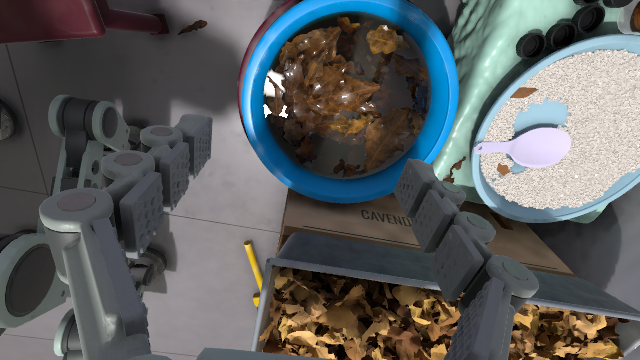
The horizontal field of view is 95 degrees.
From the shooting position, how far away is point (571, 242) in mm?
603

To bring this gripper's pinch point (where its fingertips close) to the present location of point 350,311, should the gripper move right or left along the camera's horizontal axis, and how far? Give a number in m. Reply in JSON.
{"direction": "right", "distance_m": 0.043}

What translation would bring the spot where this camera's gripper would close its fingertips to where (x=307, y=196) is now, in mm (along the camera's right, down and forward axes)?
(-17, 36, 368)

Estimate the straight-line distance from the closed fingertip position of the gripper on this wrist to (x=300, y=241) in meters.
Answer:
0.279

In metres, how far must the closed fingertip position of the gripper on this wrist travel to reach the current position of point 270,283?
0.282

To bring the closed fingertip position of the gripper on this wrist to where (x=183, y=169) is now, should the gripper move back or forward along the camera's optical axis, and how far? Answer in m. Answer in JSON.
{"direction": "back", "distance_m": 0.032}

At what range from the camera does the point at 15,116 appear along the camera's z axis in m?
0.594

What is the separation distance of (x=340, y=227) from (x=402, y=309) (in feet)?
0.500

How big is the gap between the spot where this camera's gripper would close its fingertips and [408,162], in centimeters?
5.1

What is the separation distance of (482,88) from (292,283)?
1.250ft

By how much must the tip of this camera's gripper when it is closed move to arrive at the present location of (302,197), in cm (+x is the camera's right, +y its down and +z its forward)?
(-2.7, 4.0, 39.8)

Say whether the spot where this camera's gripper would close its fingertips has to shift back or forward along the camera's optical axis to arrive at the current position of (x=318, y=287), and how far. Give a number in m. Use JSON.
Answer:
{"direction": "forward", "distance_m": 0.246}

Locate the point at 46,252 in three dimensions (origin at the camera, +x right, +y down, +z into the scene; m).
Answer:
(-0.294, 0.078, 0.320)

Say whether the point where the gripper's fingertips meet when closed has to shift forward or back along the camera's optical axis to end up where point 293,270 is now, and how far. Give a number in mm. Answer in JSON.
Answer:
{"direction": "forward", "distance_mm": 248}

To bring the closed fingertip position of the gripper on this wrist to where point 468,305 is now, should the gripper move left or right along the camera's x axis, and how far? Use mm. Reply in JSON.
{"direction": "right", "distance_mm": 56}

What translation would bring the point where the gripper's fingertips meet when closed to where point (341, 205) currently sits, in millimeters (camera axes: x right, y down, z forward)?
(45, 55, 404)

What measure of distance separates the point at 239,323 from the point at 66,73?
784mm

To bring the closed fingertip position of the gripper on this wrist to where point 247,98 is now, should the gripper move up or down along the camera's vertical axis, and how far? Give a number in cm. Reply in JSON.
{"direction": "up", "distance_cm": 11.0}

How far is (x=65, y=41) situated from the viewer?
1.746 ft

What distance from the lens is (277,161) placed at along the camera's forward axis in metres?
0.498
